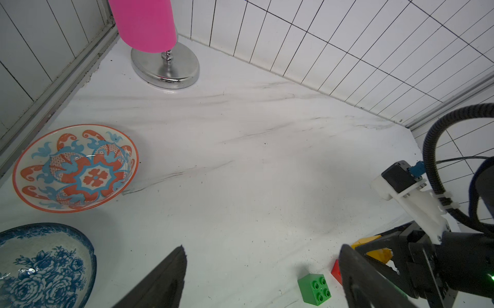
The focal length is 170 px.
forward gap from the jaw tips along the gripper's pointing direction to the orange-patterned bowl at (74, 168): 15.8 cm
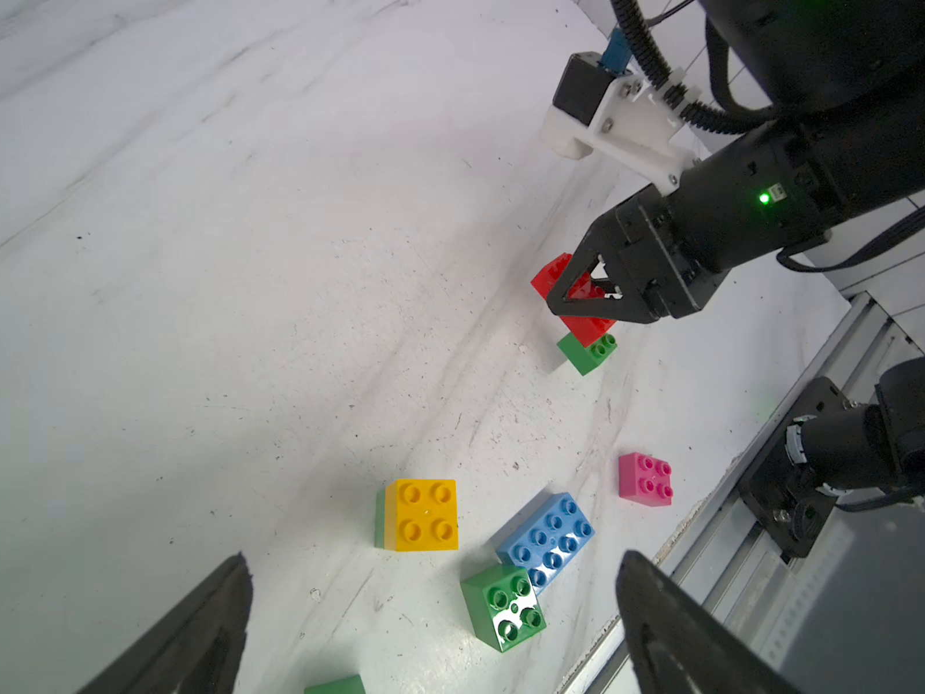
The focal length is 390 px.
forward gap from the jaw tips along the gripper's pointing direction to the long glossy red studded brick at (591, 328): 19.8 cm
